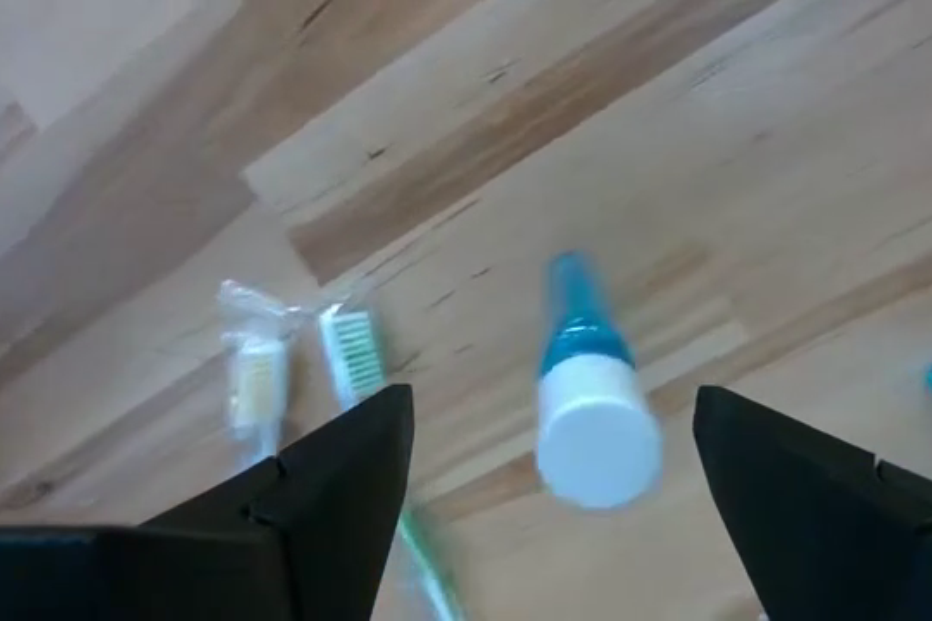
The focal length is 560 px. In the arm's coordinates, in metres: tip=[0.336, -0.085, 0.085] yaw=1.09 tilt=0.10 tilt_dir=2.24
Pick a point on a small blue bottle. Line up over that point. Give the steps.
Small blue bottle: at (587, 388)
Spot straight below the gripper: (552, 412)
Error right in the image ~ 0.006 m
Error up in the image ~ 0.008 m
Image right, in the arm's axes = (cos(yaw), sin(yaw)) = (cos(1.09), sin(1.09)) = (0.462, 0.887)
Image up, in the arm's axes = (-sin(yaw), cos(yaw)) = (-0.887, 0.462)
Move = error right * image right + error up * image up = 0.006 * (0.462, 0.887) + 0.008 * (-0.887, 0.462) = (-0.004, 0.009) m
New position = tip + move = (0.336, -0.085) + (-0.004, 0.009) = (0.332, -0.076) m
Distance to move = sqrt((-0.004)**2 + 0.009**2) = 0.010 m
Lined up already (within 0.02 m)? 0.010 < 0.02, so yes
